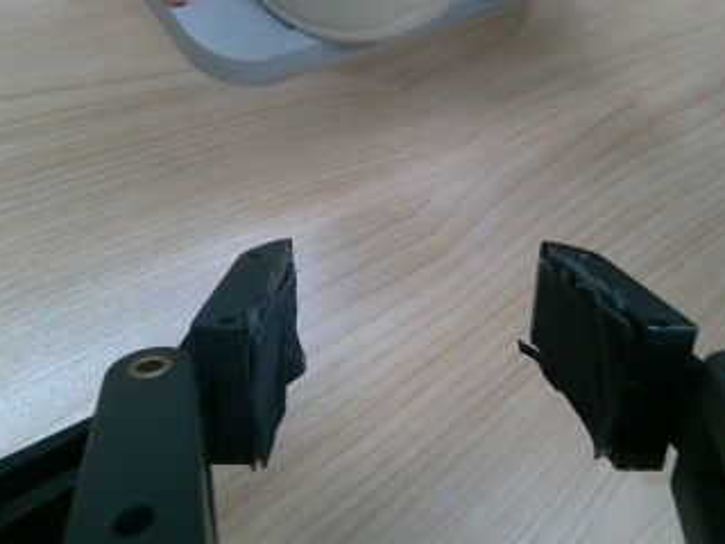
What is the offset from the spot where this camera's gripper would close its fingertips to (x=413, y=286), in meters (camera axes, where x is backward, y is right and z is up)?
(-0.059, 0.007, 0.001)

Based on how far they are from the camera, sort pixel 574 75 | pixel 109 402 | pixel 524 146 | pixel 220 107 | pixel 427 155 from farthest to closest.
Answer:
pixel 574 75, pixel 524 146, pixel 427 155, pixel 220 107, pixel 109 402

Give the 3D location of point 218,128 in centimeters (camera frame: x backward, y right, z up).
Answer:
(-17.2, -5.0, 5.1)

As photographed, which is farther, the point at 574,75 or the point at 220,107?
the point at 574,75

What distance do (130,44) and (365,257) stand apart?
0.114 metres

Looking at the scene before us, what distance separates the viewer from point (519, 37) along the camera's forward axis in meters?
0.252

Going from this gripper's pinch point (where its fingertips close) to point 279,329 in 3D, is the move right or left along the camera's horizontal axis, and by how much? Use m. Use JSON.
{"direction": "left", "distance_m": 0.026}

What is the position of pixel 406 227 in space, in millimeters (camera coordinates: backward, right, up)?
(-181, 16, 16)

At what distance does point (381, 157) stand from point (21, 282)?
0.125 meters

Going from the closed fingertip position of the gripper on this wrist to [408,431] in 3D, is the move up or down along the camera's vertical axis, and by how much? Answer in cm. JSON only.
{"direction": "down", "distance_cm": 4.3}

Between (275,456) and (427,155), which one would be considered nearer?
(275,456)

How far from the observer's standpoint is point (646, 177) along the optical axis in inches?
9.42

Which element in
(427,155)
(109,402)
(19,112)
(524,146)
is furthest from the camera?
(524,146)

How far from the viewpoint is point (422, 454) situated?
0.149 meters

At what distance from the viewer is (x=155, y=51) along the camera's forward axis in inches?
6.95

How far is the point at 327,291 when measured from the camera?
16.1 cm

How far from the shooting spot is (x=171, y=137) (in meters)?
0.165

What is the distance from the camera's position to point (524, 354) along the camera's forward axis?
17.5 cm

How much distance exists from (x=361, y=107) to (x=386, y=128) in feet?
0.043

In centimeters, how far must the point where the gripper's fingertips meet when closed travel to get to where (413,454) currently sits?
6.1

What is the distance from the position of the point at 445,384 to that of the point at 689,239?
0.156 meters

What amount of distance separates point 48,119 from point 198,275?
0.228 ft

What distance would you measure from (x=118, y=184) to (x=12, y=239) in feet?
0.107

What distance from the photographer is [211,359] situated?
0.071m

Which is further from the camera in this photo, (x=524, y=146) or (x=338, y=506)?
(x=524, y=146)

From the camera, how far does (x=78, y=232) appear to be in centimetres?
14.3

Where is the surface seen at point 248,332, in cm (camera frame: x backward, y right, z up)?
(-7.1, -1.7, -0.9)
